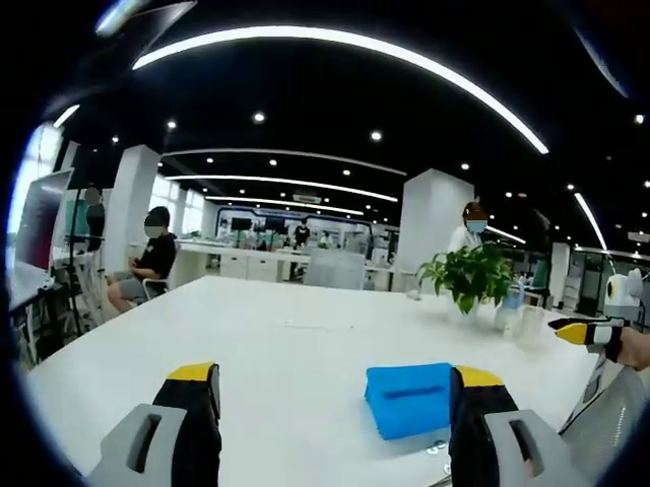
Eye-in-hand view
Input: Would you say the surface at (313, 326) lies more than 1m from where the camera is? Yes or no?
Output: no
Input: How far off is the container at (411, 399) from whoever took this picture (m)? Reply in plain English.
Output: Around 0.29m.
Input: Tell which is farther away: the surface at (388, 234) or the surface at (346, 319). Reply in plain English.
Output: Farther: the surface at (388, 234)
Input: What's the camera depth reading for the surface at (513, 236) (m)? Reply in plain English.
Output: It's about 3.79m away.
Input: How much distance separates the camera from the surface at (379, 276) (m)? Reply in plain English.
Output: It's 3.74m away.
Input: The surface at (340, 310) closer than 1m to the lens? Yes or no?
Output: yes
